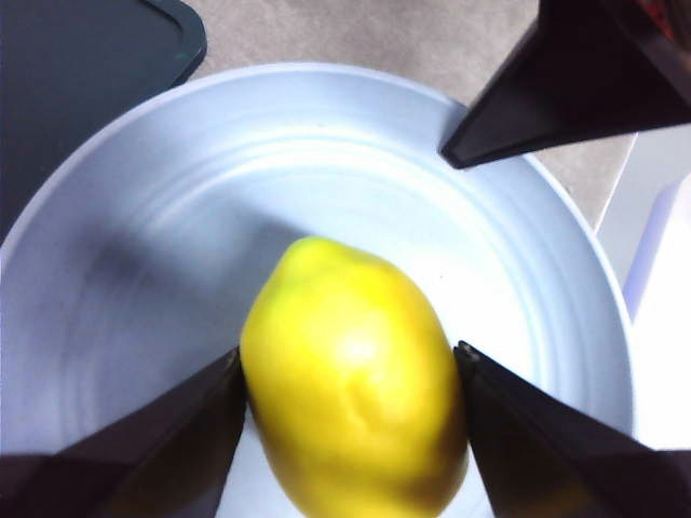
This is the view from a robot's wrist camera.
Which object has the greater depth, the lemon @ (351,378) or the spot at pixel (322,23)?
spot at pixel (322,23)

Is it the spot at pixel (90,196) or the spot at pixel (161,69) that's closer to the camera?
spot at pixel (90,196)

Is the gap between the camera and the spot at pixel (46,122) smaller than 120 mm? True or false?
false

